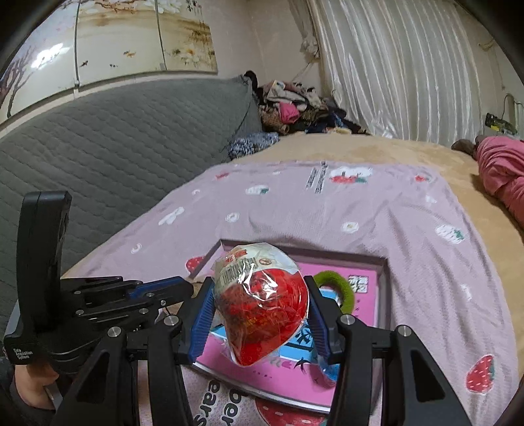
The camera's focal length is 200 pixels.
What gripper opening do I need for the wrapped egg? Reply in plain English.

Maybe 4.7 cm.

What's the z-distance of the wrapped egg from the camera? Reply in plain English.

Roughly 8.8 cm.

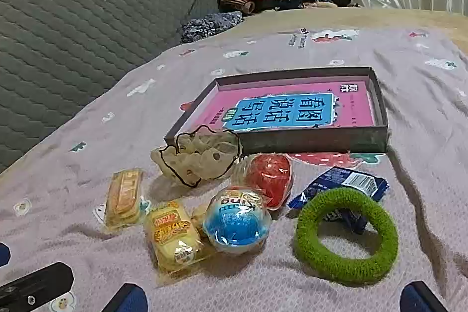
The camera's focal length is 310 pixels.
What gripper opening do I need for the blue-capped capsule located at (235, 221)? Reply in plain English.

Maybe 5.3 cm.

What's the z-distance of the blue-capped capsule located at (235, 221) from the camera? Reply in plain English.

Roughly 22.3 cm.

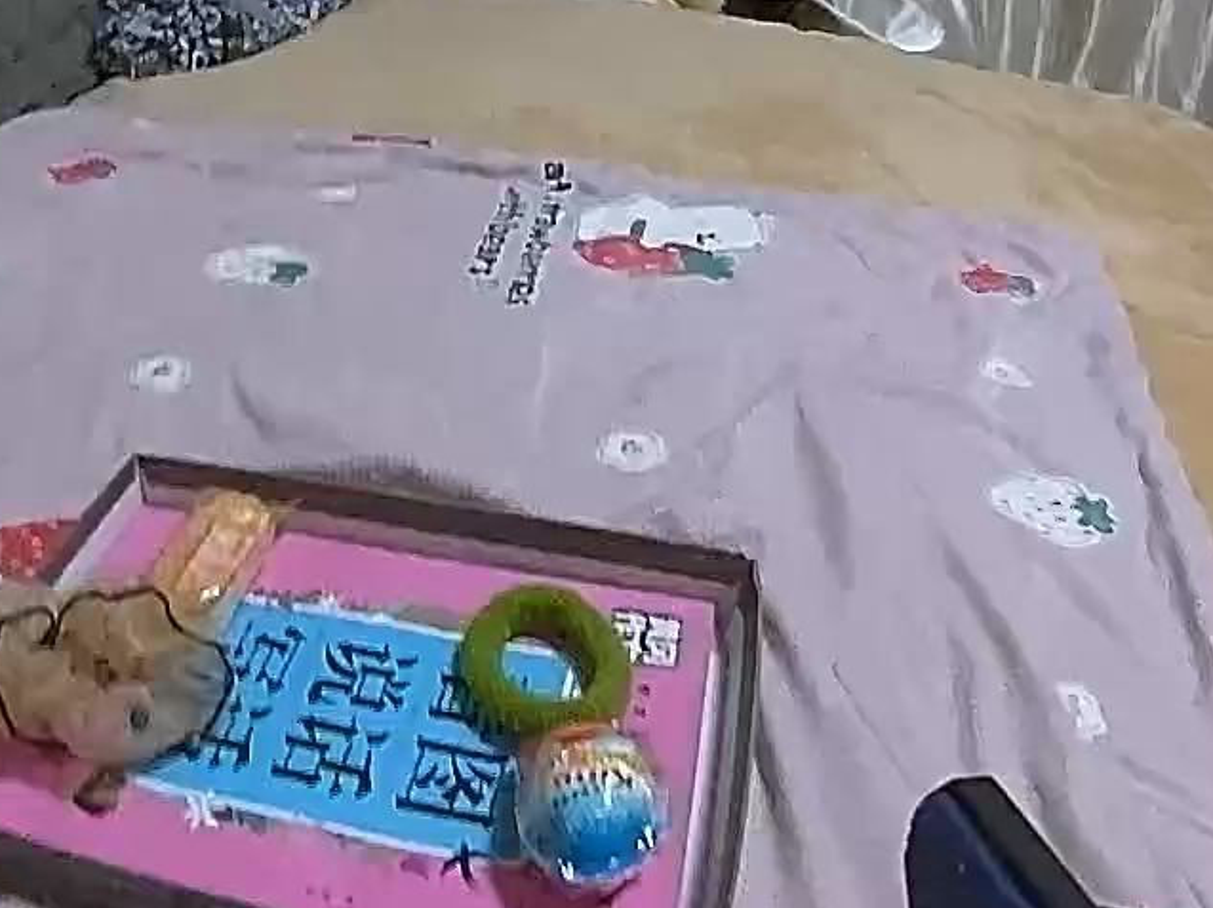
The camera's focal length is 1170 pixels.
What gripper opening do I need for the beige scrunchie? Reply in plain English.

Maybe 9.3 cm.

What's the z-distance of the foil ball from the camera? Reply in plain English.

Roughly 37.7 cm.

